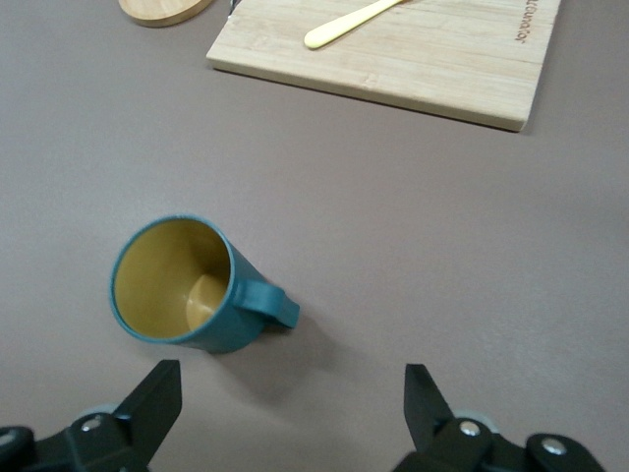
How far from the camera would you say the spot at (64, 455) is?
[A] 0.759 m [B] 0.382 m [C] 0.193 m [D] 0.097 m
D
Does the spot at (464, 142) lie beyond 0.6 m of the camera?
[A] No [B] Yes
A
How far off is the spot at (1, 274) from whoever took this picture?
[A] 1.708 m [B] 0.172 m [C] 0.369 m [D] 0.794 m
C
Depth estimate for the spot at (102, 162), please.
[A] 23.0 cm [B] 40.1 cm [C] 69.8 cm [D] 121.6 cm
B
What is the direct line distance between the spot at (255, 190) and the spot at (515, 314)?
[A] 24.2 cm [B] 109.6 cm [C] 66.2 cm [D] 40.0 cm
A
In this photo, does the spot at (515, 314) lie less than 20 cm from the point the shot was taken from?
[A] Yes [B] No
B
